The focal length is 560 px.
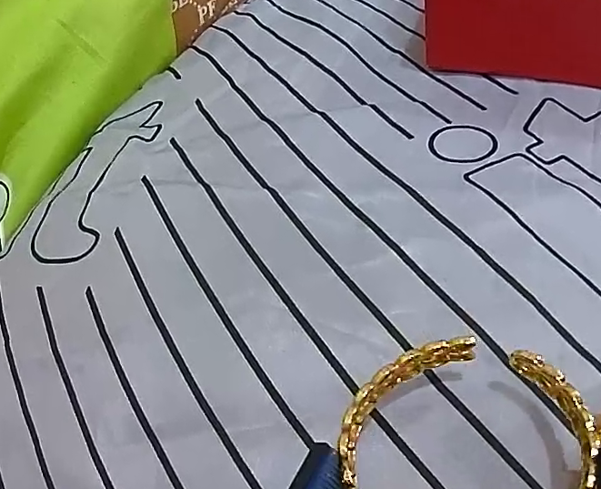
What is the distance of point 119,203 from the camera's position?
0.216 metres

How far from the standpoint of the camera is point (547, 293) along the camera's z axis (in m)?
0.153

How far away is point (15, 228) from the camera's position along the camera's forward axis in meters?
0.236

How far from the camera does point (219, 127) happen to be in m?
0.237

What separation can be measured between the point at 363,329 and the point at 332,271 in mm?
24

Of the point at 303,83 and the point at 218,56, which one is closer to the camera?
the point at 303,83

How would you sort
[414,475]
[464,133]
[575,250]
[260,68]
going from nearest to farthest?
[414,475] → [575,250] → [464,133] → [260,68]

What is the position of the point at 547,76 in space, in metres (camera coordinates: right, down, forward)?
(0.104, -0.077, 0.222)

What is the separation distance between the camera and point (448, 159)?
0.199 metres

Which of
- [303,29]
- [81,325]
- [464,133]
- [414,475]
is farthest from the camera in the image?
[303,29]

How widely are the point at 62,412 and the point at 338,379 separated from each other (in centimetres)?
9.0

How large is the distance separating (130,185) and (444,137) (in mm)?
126

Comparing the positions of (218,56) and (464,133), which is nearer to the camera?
(464,133)

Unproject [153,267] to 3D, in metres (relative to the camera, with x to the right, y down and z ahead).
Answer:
(-0.052, 0.007, 0.191)

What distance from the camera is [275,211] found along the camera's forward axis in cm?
19.6

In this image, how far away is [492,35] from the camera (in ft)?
0.713

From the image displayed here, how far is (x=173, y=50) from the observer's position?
0.301 m

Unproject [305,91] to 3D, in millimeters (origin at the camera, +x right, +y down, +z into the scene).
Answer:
(0, -68, 244)

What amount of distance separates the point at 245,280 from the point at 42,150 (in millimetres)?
139

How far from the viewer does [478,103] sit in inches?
8.70

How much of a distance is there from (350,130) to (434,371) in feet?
0.360

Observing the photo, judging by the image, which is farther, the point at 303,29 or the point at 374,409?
the point at 303,29

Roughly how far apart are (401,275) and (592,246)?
0.205 feet
